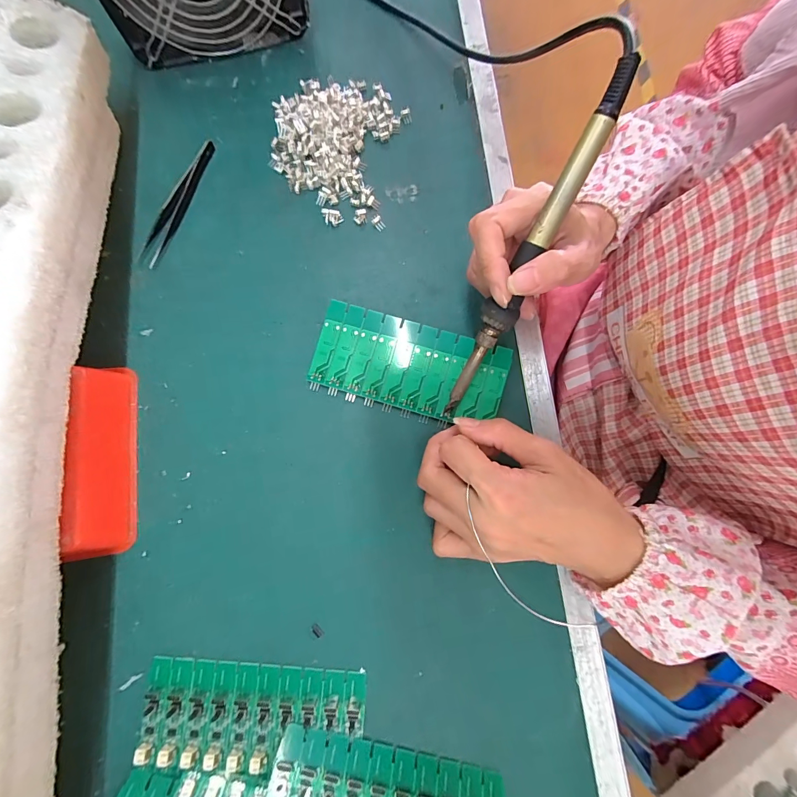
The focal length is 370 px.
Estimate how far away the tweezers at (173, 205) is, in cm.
29.6
